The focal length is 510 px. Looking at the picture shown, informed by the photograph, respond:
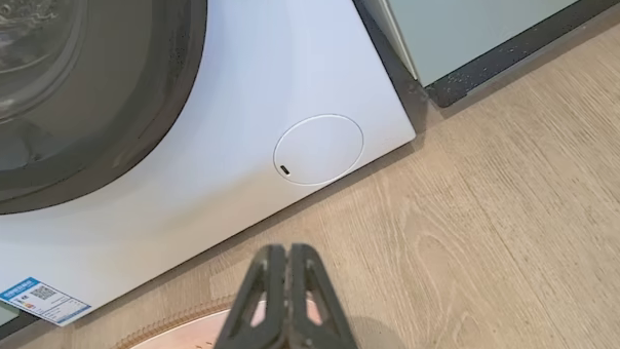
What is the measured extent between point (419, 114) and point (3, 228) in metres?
0.546

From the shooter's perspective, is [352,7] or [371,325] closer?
[352,7]

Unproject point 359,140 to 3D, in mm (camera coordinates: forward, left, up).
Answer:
(624, -59, 42)

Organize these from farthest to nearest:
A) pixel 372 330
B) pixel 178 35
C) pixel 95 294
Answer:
pixel 95 294 > pixel 372 330 > pixel 178 35

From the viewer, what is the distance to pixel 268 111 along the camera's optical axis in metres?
0.558

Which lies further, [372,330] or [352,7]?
[372,330]

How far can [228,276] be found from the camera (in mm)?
695

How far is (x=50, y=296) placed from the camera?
699 mm

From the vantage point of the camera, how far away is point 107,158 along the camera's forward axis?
1.662 ft

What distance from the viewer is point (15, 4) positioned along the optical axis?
43.3 cm

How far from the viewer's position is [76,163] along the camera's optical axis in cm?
50.6

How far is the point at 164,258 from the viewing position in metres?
0.697

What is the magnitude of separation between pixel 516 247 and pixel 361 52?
10.25 inches

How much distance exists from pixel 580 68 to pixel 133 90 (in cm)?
52.4

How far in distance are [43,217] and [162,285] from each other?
21.7cm

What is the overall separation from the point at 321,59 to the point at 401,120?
0.479ft

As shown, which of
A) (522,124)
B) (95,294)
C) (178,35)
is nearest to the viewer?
(178,35)

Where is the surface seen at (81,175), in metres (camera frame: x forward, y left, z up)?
(0.515, 0.240, 0.000)

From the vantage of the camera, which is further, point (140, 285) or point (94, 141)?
point (140, 285)

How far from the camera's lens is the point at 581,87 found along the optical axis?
2.020ft

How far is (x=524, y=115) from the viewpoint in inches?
24.77

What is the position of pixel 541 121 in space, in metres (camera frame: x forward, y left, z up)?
(0.613, -0.273, 0.063)

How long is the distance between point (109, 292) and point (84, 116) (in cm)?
34.3
